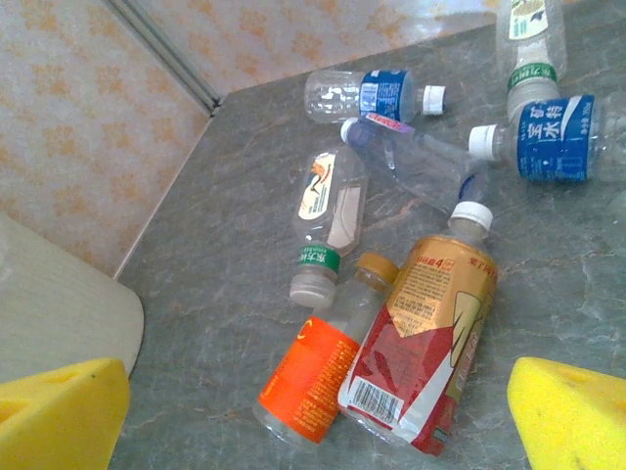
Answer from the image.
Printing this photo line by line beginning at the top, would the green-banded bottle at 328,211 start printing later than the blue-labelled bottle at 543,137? Yes
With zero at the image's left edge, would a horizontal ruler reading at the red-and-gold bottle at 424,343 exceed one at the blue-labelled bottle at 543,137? No
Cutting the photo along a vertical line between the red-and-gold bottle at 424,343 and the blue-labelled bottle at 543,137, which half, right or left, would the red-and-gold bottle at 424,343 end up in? Left
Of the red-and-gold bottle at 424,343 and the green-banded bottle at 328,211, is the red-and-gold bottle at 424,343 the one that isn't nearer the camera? No
